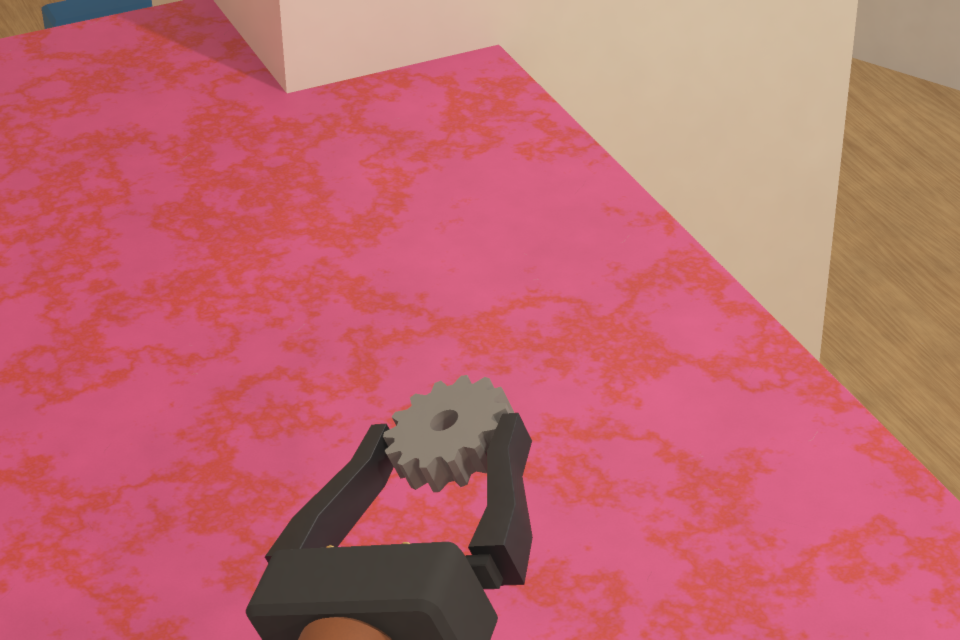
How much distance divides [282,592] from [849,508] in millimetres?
363

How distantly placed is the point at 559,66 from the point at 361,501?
68.5 cm

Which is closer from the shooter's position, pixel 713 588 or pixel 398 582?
pixel 398 582

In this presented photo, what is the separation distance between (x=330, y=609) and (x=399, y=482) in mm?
289

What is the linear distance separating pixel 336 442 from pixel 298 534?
0.255 meters

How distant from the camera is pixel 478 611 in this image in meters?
0.755

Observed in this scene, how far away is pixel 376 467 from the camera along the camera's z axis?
836 mm

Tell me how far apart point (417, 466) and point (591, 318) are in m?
0.342

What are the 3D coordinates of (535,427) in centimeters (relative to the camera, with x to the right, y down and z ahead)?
(3.0, 5.8, 106.9)

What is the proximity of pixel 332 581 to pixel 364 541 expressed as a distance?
0.242 m

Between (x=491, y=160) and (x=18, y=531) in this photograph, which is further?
(x=491, y=160)

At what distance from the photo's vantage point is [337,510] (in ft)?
2.695

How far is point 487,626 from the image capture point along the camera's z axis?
76.1cm

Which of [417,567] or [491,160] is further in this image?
[491,160]

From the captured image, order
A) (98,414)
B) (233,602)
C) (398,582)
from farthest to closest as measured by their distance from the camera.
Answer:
(98,414), (233,602), (398,582)

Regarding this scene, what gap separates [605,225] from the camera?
122.9 cm

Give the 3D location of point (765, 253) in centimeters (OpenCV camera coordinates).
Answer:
(23.6, -5.5, 164.9)

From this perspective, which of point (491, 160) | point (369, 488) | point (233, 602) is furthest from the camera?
point (491, 160)

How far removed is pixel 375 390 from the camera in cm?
109.7

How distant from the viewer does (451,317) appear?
1152 millimetres

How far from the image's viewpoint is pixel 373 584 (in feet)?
2.443

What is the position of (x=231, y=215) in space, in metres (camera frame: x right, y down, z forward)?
(-0.155, -0.065, 1.244)

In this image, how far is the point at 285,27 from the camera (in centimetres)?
134.1
